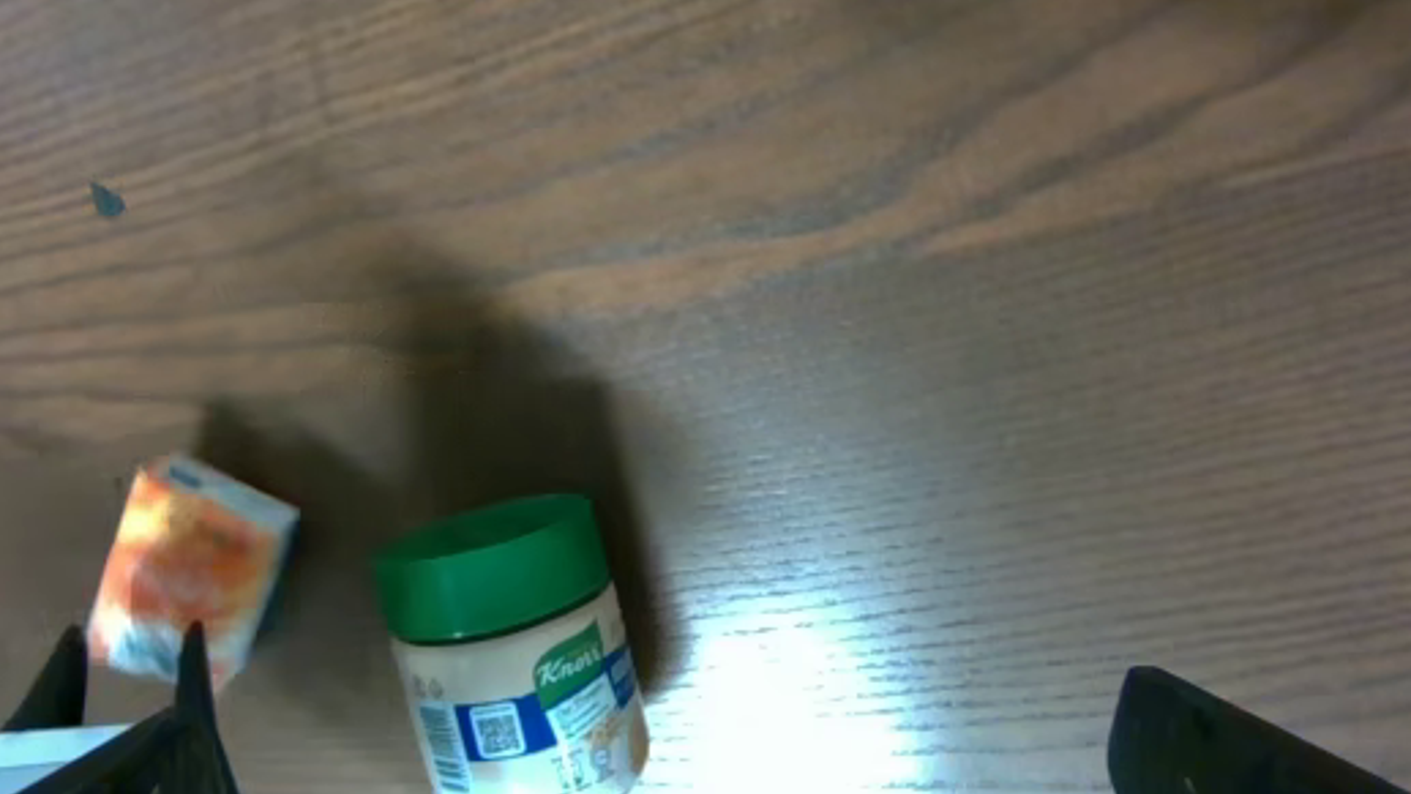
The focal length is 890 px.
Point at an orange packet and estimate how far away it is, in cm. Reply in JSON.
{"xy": [203, 536], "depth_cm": 29.0}
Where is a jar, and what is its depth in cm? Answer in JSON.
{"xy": [495, 582], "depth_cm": 23.1}
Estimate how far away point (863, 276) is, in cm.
24.8
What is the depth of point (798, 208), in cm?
24.9
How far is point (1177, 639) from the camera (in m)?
0.24
